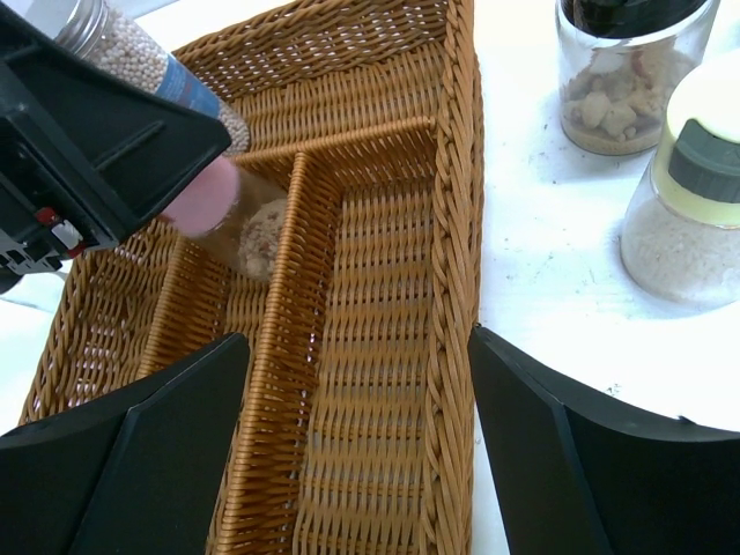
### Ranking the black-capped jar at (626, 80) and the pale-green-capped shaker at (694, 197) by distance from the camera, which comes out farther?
black-capped jar

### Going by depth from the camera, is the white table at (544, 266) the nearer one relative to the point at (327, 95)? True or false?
True

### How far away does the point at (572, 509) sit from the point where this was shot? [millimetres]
73

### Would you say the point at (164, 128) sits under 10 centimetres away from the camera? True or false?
False

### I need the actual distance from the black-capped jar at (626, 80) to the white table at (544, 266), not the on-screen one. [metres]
0.098

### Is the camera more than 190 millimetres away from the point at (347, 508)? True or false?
True

